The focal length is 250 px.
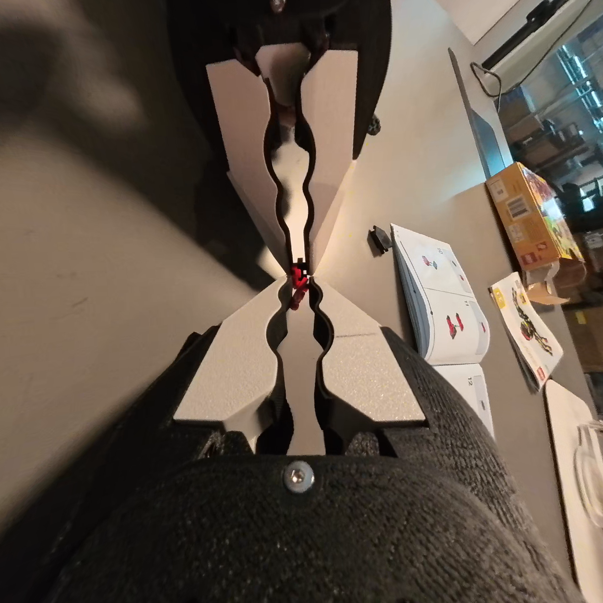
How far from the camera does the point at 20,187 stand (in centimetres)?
10.6

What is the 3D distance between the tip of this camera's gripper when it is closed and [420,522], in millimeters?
123

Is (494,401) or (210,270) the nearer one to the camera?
(210,270)

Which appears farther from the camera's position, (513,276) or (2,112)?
(513,276)

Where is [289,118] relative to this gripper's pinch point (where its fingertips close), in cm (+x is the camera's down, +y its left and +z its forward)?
(-10.3, 0.7, 0.7)

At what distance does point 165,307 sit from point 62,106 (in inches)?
4.29

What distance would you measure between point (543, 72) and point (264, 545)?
4200mm

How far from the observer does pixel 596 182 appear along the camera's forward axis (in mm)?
3213

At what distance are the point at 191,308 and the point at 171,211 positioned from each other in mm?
55

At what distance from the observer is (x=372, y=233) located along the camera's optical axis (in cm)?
22.1

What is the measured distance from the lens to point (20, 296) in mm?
98

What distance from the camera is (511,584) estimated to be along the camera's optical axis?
38 millimetres

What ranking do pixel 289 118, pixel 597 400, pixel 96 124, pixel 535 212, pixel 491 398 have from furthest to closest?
pixel 597 400, pixel 535 212, pixel 491 398, pixel 289 118, pixel 96 124

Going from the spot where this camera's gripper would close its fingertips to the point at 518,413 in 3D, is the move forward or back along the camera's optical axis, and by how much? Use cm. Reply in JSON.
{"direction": "forward", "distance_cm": 12.8}

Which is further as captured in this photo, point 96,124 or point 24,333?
point 96,124

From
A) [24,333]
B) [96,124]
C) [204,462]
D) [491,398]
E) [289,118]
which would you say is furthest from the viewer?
[491,398]

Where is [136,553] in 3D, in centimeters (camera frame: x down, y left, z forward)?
(4.1, 2.7, 4.1)

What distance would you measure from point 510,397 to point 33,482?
1.248ft

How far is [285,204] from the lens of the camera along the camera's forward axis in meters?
0.181

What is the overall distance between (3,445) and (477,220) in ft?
1.557

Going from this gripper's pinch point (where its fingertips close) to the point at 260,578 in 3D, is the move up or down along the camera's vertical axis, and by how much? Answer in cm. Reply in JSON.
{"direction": "down", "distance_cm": 5.6}

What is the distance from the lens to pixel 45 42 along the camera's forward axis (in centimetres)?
12.5

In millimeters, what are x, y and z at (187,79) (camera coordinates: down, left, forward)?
(-96, 49, 109)

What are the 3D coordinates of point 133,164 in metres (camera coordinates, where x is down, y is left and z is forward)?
(-0.072, 0.088, 0.133)

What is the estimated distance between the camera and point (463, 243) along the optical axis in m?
0.316

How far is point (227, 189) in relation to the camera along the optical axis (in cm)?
15.9

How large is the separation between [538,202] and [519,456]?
0.338m
